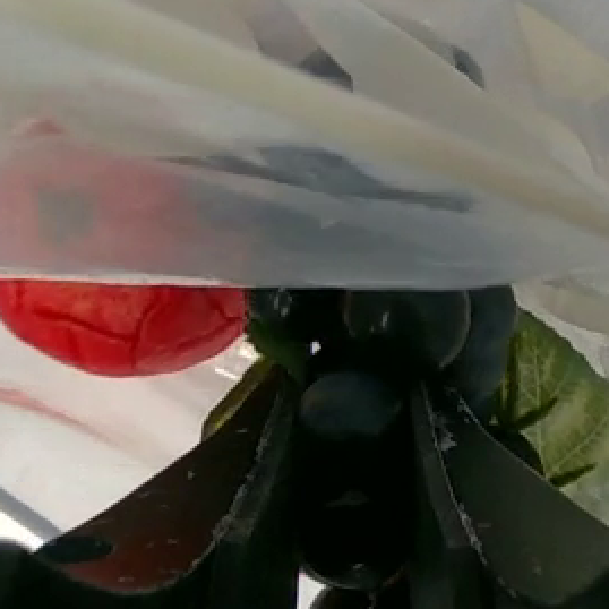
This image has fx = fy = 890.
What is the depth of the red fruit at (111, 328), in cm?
19.0
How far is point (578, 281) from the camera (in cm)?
23.2
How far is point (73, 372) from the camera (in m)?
0.26
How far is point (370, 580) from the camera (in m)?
0.12
